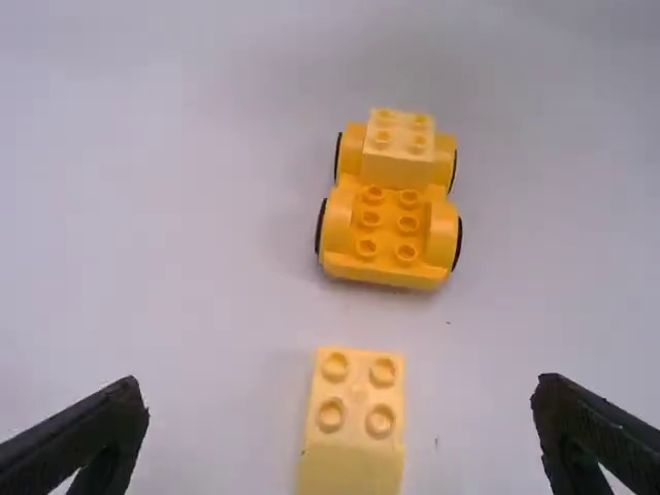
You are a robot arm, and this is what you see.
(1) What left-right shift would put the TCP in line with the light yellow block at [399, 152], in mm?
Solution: right: 26
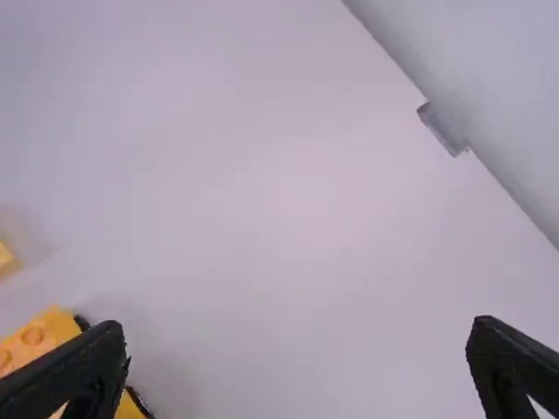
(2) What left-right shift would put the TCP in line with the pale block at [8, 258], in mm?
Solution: left: 158
